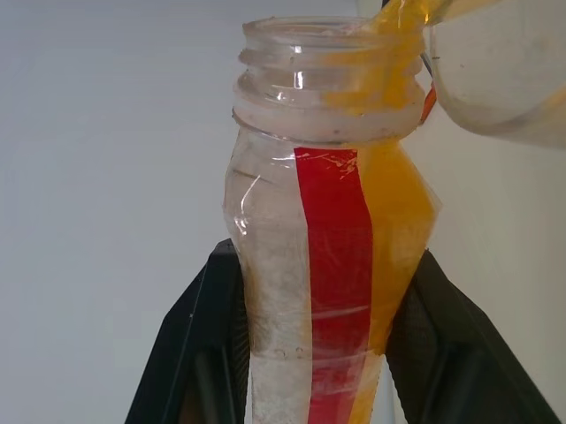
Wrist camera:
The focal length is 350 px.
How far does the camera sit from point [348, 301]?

About 6.6 cm.

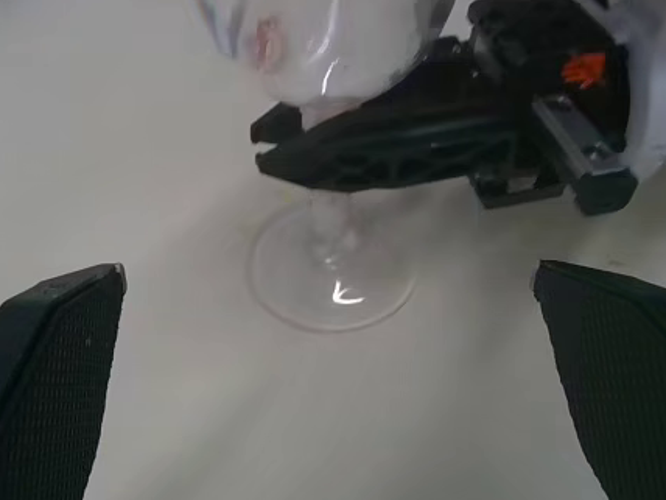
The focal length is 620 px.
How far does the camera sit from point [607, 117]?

About 18.0 cm.

